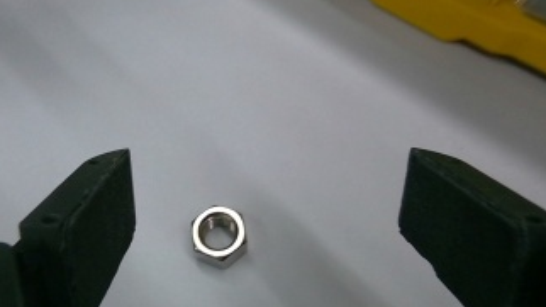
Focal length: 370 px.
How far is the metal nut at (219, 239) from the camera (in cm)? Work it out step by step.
Real size ≈ 2.2 cm
Edges: (219, 207), (219, 267)
Apparent size = 267 - 207 = 60 px
Distance from the camera = focal length · real size / apparent size = 370 · 2.2 / 60 = 13.6 cm
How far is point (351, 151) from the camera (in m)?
0.17
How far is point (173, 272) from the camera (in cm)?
14.2
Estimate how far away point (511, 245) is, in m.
0.06
